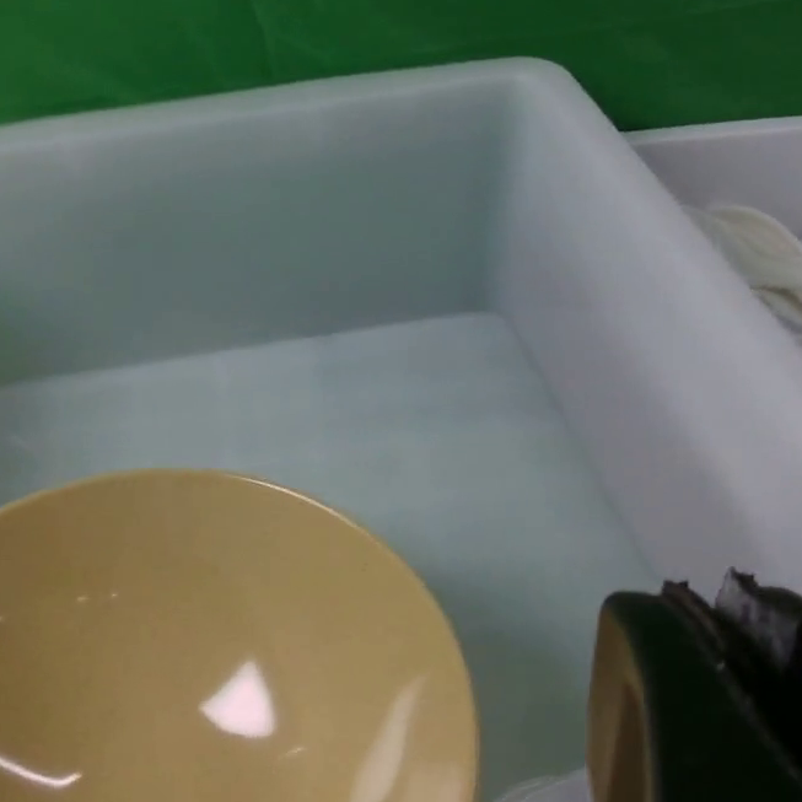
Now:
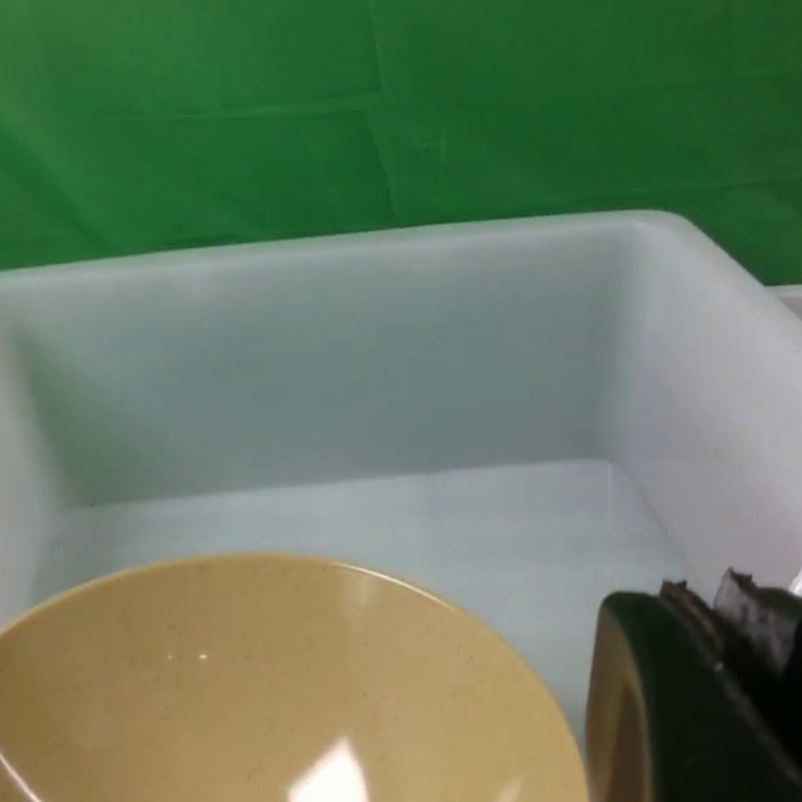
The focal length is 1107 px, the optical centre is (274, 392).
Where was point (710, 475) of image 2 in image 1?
[585, 340]
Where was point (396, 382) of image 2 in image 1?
[285, 247]
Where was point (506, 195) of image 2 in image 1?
[388, 48]
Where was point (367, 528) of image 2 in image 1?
[264, 394]
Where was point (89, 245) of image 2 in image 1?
out of view
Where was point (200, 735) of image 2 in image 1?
[113, 643]
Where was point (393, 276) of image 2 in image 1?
[276, 144]
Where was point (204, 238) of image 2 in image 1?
[78, 106]
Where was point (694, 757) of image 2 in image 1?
on the gripper
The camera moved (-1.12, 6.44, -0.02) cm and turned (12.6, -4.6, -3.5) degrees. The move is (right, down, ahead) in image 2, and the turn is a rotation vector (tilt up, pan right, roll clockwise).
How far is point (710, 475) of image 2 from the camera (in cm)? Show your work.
In image 1: (585, 340)
Lens distortion: small
Corrected for the turn = (585, 340) rotated by (-12.6, 4.6, 3.5) degrees = (685, 610)
Disparity in y = 610 − 475 = 135 px
Pixels from centre = 610 − 392 = 218 px
Depth = (focal length × move down − pixels from centre × move ahead) ÷ disparity = (1107 × 6.44 − 218 × (-0.02)) ÷ 135 = (7129.08 − (-4.36)) ÷ 135 = 7133.44 ÷ 135 = 52.8 cm
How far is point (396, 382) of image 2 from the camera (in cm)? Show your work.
In image 1: (285, 247)
Lens distortion: small
Corrected for the turn = (285, 247) rotated by (-12.6, 4.6, 3.5) degrees = (376, 495)
Disparity in y = 495 − 382 = 113 px
Pixels from centre = 495 − 392 = 103 px
Depth = (focal length × move down − pixels from centre × move ahead) ÷ disparity = (1107 × 6.44 − 103 × (-0.02)) ÷ 113 = (7129.08 − (-2.06)) ÷ 113 = 7131.14 ÷ 113 = 63.1 cm
